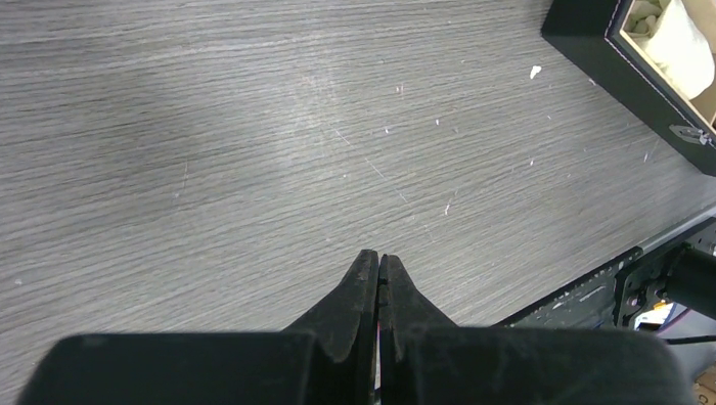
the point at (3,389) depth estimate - 18.4 cm
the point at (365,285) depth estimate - 10.6 cm
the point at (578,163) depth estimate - 33.4 cm
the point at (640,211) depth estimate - 40.9 cm
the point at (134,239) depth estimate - 19.1 cm
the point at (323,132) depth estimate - 21.8 cm
